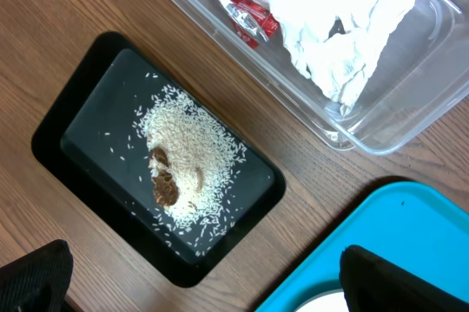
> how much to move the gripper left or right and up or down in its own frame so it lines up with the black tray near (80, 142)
It's 170 mm left and 75 mm down in the gripper's frame.
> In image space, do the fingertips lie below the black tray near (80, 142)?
Yes.
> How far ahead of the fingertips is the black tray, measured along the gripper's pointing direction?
Close to 273 mm.
